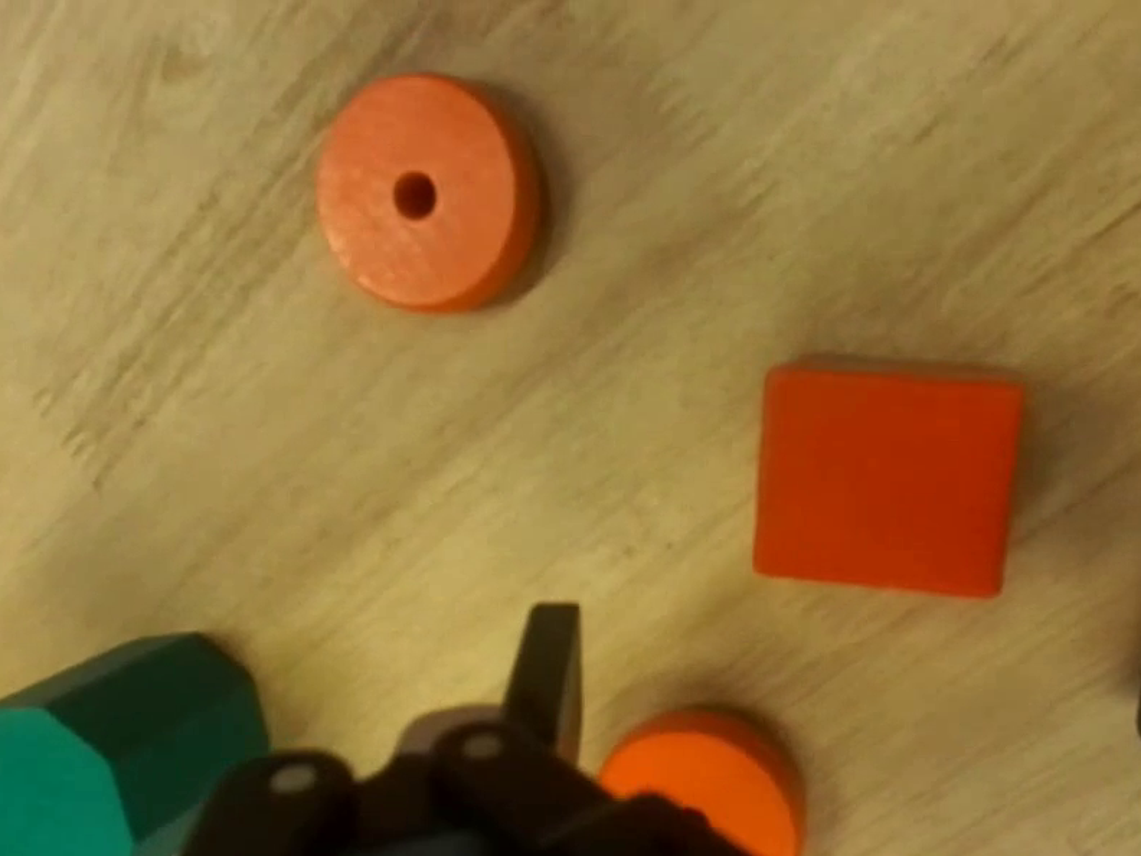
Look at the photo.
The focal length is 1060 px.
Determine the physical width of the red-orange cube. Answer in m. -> 0.032
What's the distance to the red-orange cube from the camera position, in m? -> 0.136
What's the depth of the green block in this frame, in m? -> 0.174
